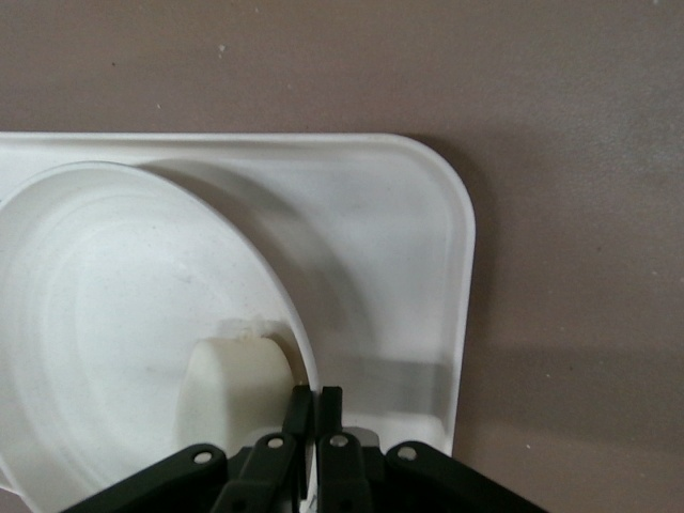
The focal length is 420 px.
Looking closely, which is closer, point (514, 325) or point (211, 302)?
point (514, 325)

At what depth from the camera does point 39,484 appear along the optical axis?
0.717 ft

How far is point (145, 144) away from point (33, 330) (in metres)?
0.127

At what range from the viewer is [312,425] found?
14.3cm

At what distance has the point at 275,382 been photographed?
0.163 metres

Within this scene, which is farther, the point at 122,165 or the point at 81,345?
the point at 81,345

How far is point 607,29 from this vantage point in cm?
12.8

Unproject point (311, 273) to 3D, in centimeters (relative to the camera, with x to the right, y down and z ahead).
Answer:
(-1.4, 0.6, 17.8)

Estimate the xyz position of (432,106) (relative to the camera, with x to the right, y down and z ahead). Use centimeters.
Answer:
(3.2, -5.5, 15.0)

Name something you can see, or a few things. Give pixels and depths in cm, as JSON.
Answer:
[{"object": "bun", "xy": [235, 379], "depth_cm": 15.8}, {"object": "tray", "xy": [412, 246], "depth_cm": 16.1}, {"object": "plate", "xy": [118, 278], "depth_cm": 20.8}]

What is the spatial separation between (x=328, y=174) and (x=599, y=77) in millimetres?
98

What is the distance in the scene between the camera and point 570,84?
0.441ft

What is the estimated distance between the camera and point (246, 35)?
0.167 m

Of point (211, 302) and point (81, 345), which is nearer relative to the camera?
point (211, 302)

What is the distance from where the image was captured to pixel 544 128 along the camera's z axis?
0.139 meters

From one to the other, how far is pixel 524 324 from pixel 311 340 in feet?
0.290

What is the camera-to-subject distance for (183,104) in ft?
0.598

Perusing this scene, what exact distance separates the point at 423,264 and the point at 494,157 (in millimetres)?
47
